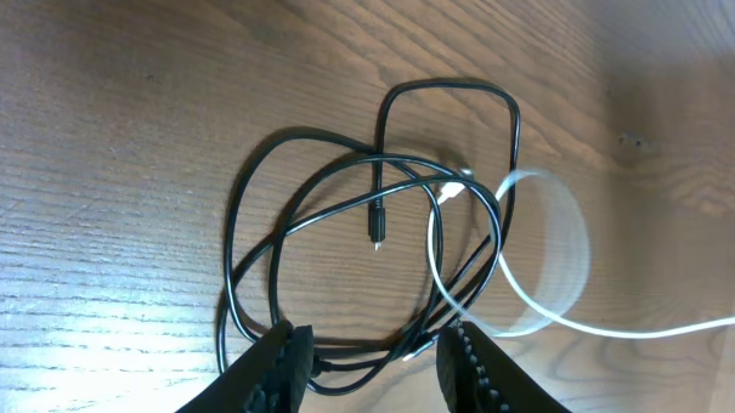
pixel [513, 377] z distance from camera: 6.6 centimeters
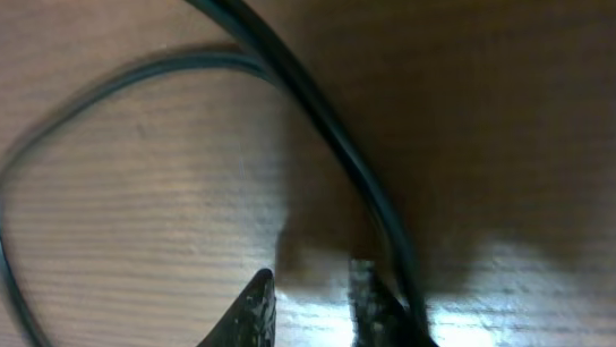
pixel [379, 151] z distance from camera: 8.7 centimeters
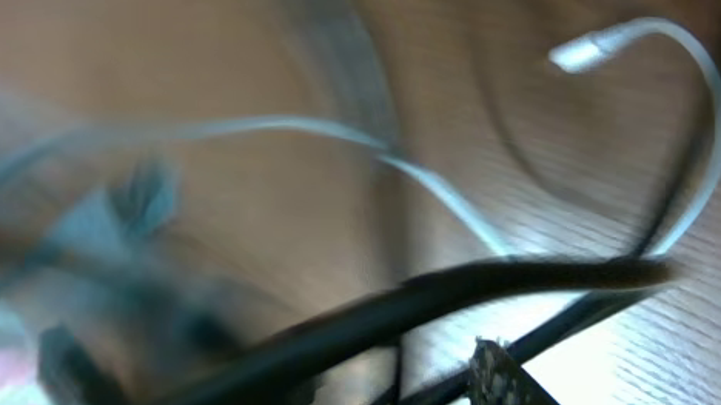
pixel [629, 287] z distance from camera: 17.7 centimeters
